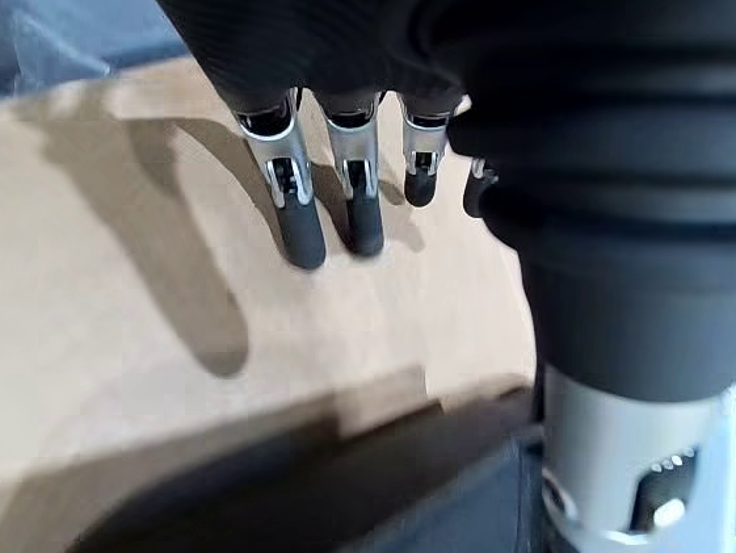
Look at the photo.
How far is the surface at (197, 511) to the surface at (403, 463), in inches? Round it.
Roughly 3 inches
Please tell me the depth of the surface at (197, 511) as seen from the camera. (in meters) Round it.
Roughly 0.13 meters
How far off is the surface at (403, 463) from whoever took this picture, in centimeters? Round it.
Roughly 12 centimeters
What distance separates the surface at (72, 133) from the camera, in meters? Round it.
Roughly 0.14 meters
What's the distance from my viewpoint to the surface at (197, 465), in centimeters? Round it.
Roughly 14 centimeters
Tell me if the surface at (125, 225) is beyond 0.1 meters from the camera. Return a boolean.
True
